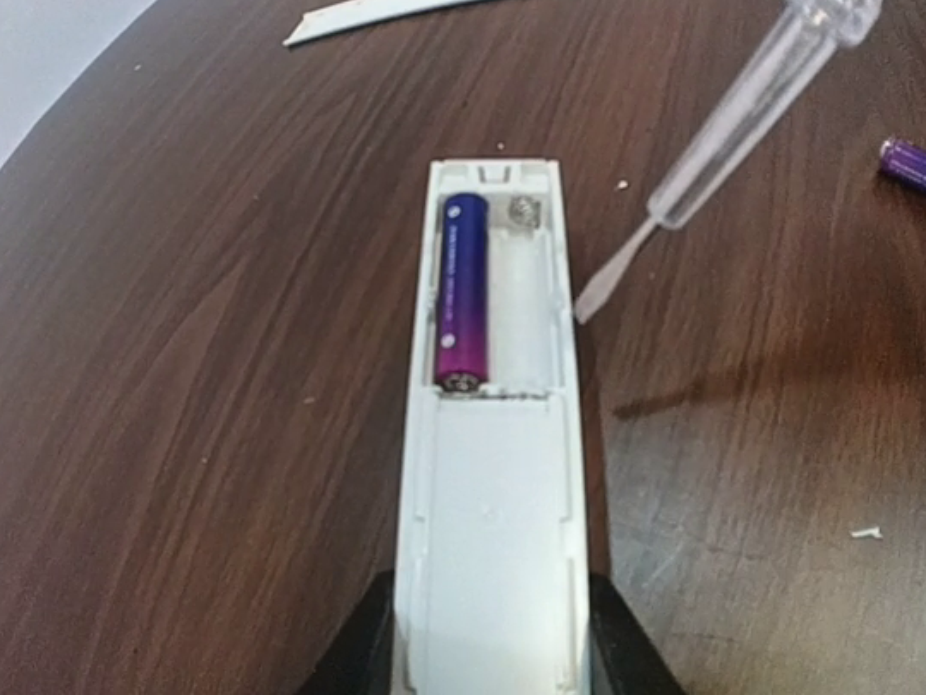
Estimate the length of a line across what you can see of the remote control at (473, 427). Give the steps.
Physical size ≈ 2.9 cm
Edges: (405, 427), (580, 427)
Size in the image = 580 - 405 = 175 px
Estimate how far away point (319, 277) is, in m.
0.165
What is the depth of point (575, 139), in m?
0.164
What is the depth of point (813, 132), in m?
0.140
